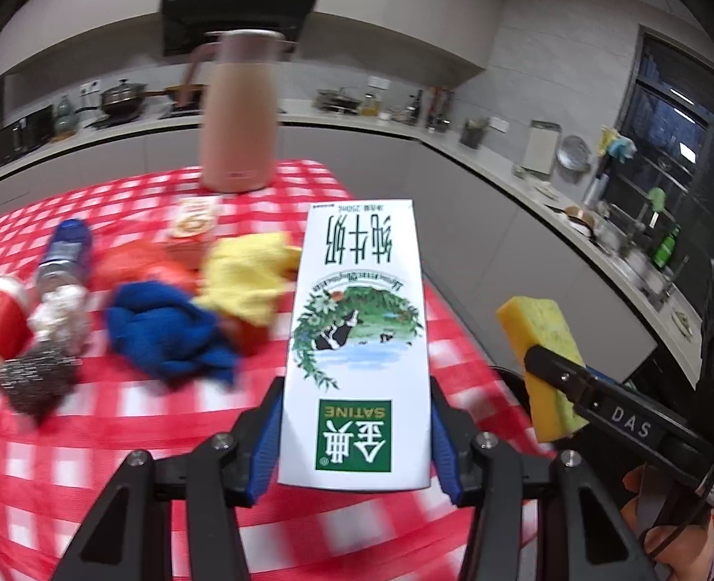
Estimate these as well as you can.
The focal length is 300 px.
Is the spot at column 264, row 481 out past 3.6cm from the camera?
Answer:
yes
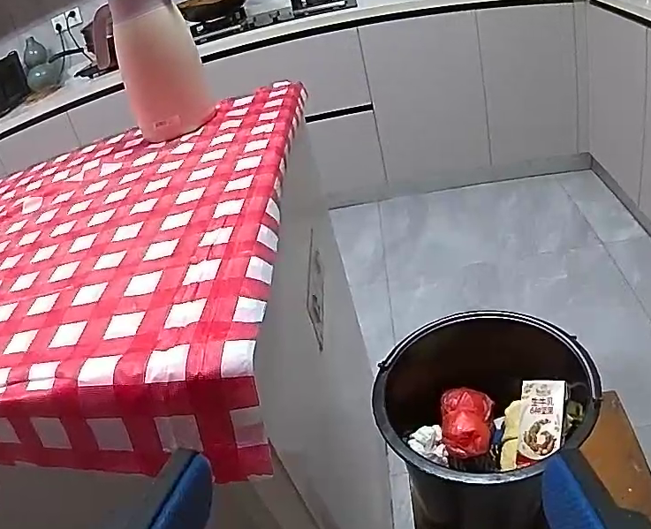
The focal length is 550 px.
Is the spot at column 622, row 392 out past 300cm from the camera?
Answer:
no
